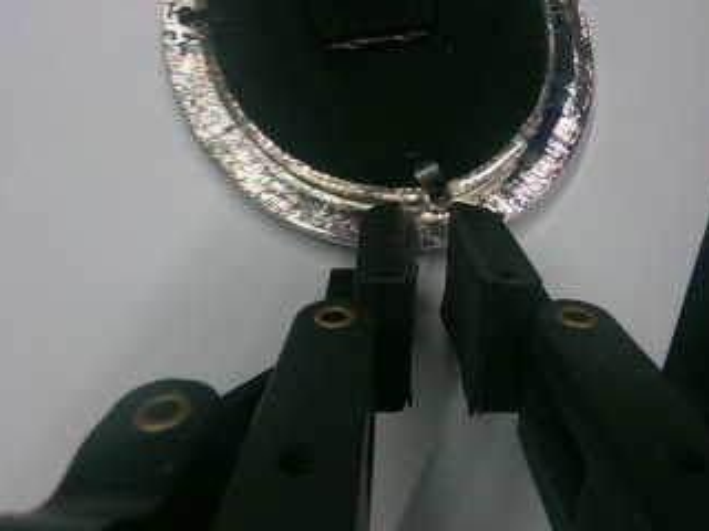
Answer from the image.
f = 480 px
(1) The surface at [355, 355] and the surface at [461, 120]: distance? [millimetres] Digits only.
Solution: 88
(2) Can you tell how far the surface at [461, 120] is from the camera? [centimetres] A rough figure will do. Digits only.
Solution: 13
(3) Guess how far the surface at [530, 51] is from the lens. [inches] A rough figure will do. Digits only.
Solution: 5
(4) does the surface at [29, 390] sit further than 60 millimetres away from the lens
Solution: yep
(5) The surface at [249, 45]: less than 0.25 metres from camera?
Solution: yep
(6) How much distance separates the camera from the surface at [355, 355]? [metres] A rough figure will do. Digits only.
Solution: 0.07
